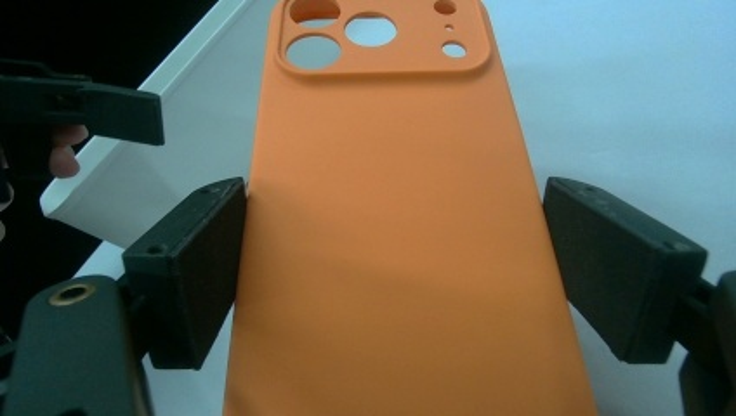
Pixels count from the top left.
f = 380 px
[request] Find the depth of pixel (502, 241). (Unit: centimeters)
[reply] Maybe 8.9 centimetres.
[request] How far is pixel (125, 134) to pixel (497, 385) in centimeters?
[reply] Just about 19.0 centimetres.
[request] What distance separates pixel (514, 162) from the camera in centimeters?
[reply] Approximately 9.7 centimetres.
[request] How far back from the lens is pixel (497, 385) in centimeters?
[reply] 7.6 centimetres.
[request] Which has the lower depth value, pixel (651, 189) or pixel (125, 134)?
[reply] Pixel (651, 189).
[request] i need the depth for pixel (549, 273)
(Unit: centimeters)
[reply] The camera is 8.6 centimetres from pixel (549, 273).
